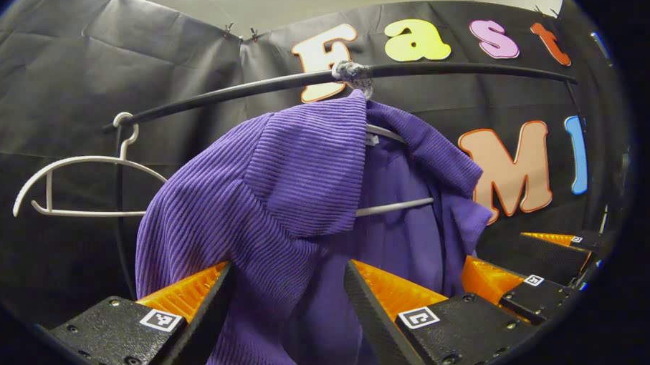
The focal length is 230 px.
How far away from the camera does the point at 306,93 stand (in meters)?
0.705

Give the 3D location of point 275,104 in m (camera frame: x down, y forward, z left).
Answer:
(-0.303, 0.730, 0.165)

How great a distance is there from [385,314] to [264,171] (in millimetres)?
105

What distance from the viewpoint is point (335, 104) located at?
15.4 centimetres

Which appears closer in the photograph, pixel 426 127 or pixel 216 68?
pixel 426 127

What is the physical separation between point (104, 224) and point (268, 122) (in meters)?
0.500

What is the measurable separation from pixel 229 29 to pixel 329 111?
3.361ft

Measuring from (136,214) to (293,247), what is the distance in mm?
313

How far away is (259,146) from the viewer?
127 mm

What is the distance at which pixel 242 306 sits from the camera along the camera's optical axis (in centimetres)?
12.3

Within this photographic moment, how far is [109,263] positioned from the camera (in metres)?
0.310

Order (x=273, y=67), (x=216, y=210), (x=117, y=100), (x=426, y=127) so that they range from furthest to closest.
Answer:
1. (x=273, y=67)
2. (x=117, y=100)
3. (x=426, y=127)
4. (x=216, y=210)

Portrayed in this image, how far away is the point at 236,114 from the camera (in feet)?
2.316

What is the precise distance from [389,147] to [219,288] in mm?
217

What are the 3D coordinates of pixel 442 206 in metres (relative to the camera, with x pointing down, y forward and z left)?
(0.033, 0.236, -0.134)

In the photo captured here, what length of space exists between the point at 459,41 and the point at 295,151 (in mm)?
819

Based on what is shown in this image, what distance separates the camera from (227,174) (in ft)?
0.382

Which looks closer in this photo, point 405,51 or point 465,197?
point 465,197

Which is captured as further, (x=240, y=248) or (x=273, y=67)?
(x=273, y=67)

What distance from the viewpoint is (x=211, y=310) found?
8.1 centimetres

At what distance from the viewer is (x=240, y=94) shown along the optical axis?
0.239m

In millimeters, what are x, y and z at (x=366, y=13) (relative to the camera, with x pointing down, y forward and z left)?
(-743, 661, -204)

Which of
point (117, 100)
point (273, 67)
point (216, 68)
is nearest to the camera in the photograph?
point (117, 100)
